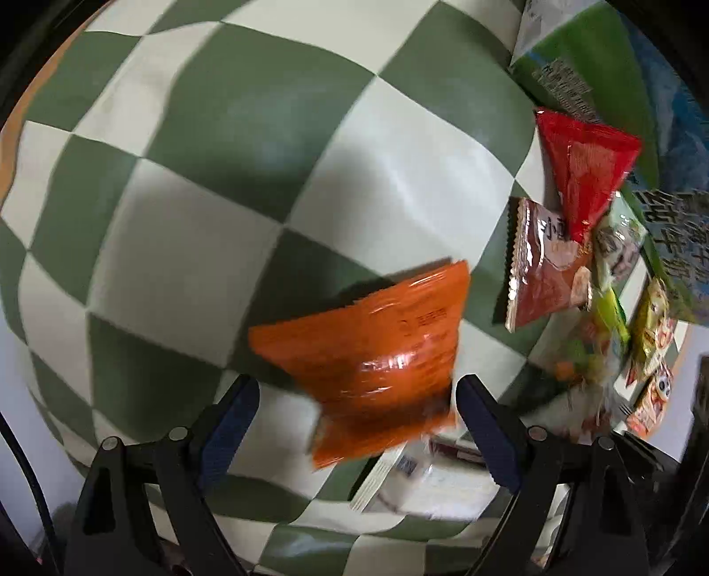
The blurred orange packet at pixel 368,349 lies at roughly 9.1 cm from the camera.
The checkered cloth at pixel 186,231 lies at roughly 8.1 cm from the camera.
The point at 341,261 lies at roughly 9.2 cm from the camera.
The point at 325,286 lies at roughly 9.3 cm from the camera.
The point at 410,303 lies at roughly 8.9 cm from the camera.
